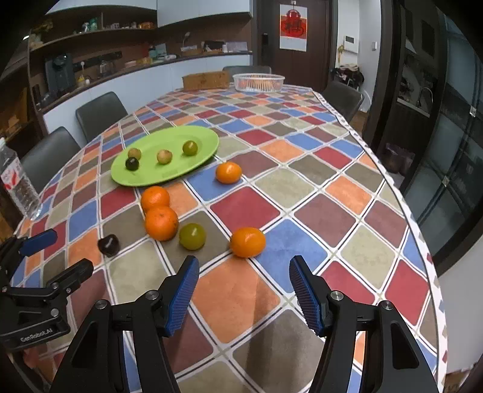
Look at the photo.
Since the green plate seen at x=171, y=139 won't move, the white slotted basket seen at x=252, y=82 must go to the left in the image to meet it.
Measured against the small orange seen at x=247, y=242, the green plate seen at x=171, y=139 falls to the left in the image.
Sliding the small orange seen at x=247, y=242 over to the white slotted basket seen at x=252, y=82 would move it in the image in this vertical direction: up.
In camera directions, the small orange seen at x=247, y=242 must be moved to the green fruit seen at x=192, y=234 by 0.06 m to the left, 0.01 m up and 0.01 m forward.
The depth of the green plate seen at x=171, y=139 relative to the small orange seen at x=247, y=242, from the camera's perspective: farther.
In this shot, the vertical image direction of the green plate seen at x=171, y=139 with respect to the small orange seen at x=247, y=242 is up.
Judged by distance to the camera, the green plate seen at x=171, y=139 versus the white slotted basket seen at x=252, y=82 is closer.
